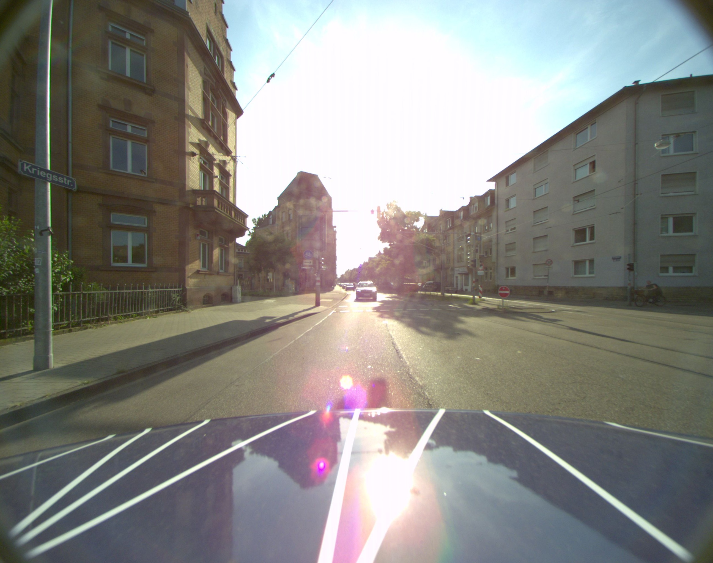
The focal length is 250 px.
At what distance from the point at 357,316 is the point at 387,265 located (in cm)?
3230

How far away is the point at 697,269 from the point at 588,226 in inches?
269

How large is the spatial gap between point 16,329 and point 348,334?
7716 millimetres

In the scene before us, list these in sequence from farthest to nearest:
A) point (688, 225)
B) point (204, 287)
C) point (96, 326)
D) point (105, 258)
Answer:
point (688, 225) > point (204, 287) > point (105, 258) > point (96, 326)

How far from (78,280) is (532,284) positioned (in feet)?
111

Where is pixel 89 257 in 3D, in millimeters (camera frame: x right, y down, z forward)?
(-9943, -983, 9268)

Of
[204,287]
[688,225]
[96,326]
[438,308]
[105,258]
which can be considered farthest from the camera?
[688,225]

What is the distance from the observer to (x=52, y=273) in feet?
18.7

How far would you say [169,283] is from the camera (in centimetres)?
1070

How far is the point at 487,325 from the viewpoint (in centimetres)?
874

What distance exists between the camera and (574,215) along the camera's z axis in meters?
22.5

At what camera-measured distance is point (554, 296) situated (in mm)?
24673

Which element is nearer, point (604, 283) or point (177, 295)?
point (177, 295)

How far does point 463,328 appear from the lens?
8.42 m

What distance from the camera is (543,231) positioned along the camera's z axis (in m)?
25.9

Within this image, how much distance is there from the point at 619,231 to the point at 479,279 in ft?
62.5

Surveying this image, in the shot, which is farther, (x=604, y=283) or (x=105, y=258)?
(x=604, y=283)

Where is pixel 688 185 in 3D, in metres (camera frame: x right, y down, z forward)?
(23.47, -6.96, 17.75)

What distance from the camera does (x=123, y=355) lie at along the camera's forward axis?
16.9 feet

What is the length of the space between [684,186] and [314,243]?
26.4m

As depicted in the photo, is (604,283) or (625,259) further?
(604,283)

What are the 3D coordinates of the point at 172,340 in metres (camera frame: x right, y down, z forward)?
(-4.75, 1.44, 6.42)

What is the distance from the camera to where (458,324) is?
9082 mm
